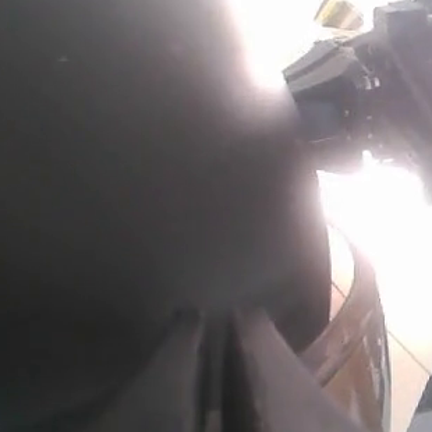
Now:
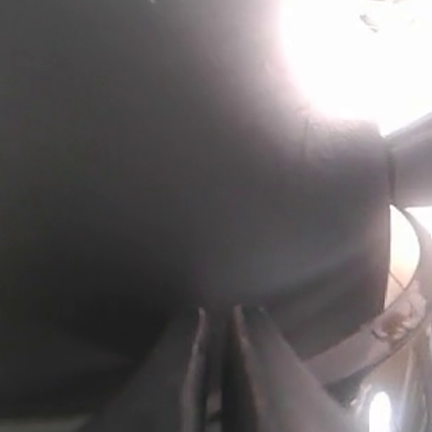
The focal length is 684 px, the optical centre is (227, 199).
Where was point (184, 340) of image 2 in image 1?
on the gripper
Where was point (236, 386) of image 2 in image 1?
on the gripper
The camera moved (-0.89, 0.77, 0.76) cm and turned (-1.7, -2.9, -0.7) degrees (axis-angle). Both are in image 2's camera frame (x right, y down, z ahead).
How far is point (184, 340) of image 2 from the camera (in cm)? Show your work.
In image 1: it moves with the camera, so can't triangulate
Depth by eye ≈ 10.0 cm
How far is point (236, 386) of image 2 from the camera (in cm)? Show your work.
In image 1: it moves with the camera, so can't triangulate
Depth by eye ≈ 10.1 cm
